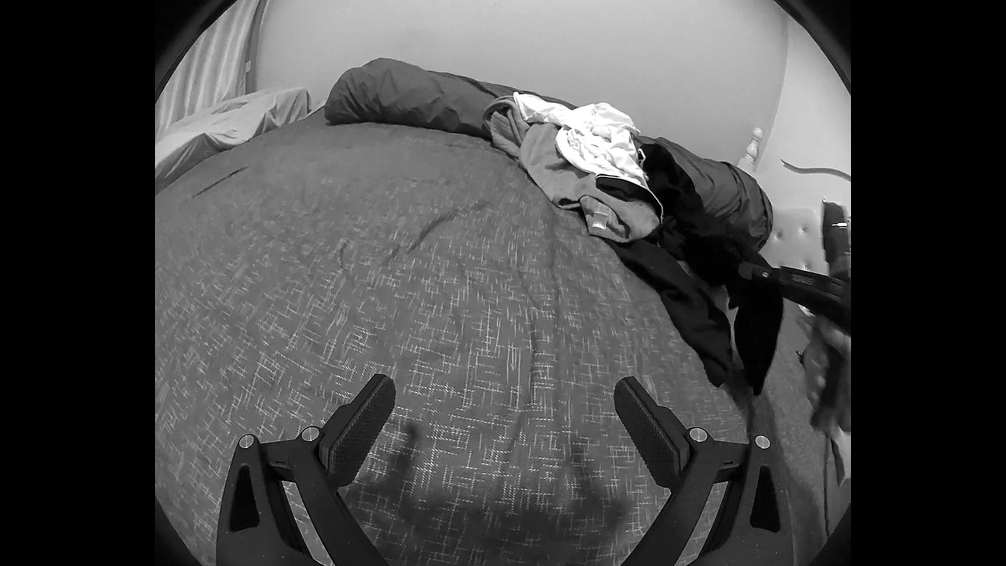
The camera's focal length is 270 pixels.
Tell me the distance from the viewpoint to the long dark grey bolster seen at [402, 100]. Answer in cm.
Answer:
61.4 cm
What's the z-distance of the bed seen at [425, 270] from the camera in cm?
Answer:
24.4 cm
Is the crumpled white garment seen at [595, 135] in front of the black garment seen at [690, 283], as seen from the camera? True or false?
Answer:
false
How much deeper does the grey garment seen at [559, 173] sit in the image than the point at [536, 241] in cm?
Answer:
18.3 cm
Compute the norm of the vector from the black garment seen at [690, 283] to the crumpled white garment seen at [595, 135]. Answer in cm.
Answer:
41.5 cm
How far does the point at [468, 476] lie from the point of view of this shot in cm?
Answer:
13.4 cm
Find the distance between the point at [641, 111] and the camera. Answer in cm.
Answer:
80.1 cm
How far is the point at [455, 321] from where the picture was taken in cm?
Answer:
21.2 cm
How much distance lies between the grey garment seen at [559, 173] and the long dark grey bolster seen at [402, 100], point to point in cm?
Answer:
55.1 cm
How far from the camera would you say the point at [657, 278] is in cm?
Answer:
32.8 cm
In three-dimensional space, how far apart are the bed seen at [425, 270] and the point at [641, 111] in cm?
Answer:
112.2 cm
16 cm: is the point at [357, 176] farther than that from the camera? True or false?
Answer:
true
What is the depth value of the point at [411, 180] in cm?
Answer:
38.5 cm
